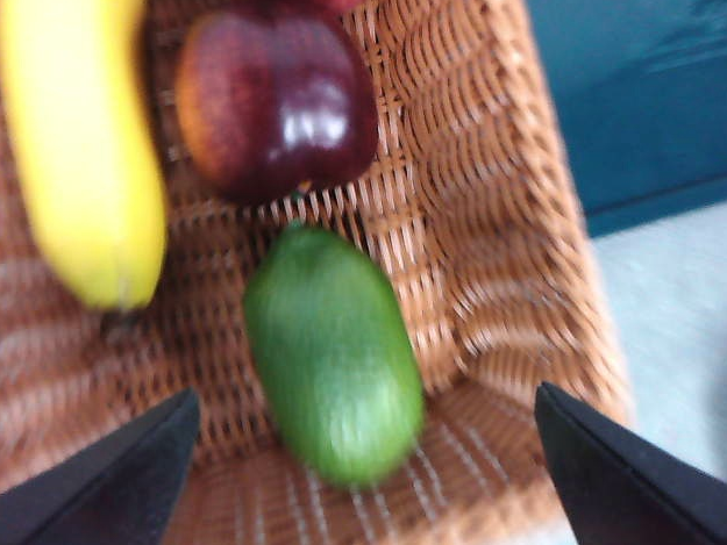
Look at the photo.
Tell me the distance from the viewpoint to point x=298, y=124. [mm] Approx. 158 mm
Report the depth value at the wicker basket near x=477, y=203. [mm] Approx. 191 mm
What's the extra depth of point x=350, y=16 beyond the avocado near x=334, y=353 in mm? Approx. 60 mm
